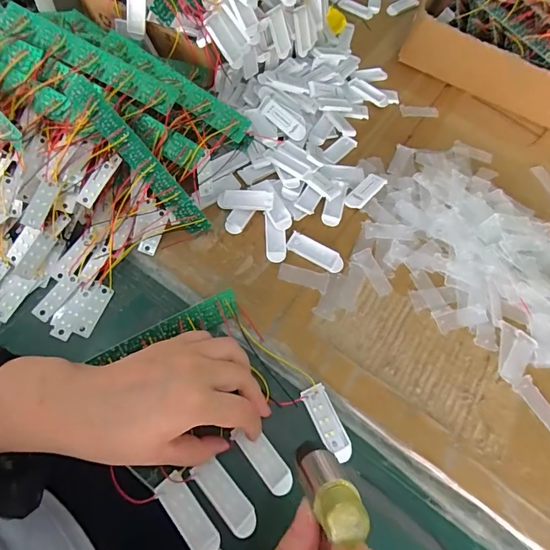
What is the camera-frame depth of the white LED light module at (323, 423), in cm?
32.3
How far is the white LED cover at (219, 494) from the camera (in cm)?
29.1
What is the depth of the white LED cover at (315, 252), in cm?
39.4
